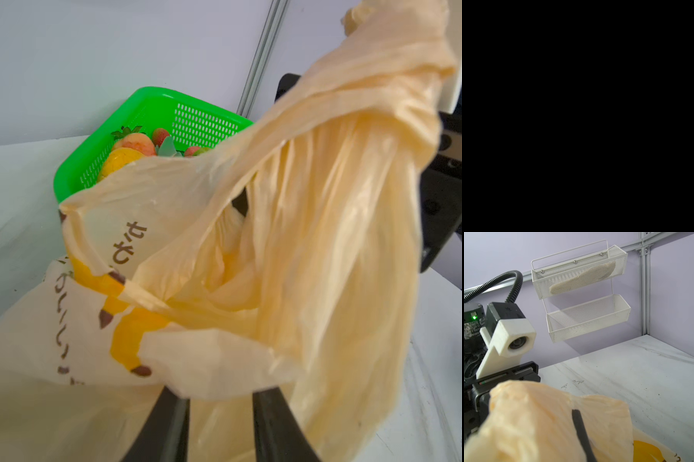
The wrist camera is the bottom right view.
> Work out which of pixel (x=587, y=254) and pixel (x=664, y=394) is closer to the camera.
pixel (x=664, y=394)
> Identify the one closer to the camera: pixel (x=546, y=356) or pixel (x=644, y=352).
pixel (x=644, y=352)
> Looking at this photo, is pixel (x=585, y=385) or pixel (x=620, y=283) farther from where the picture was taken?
pixel (x=620, y=283)
